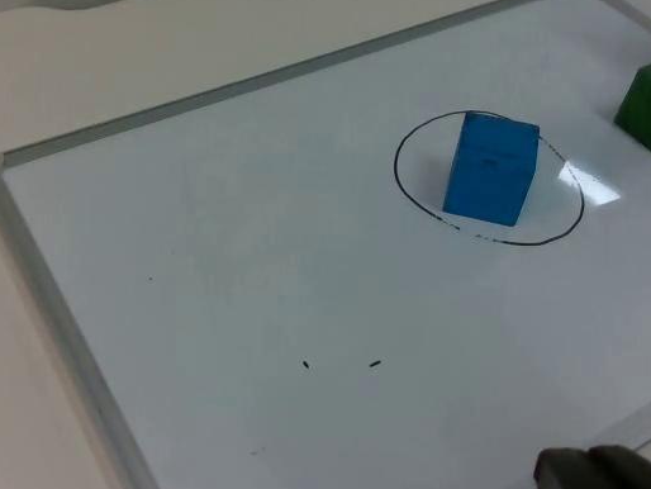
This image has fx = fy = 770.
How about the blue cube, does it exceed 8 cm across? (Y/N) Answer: N
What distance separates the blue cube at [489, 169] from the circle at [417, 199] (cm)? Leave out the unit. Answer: 6.5
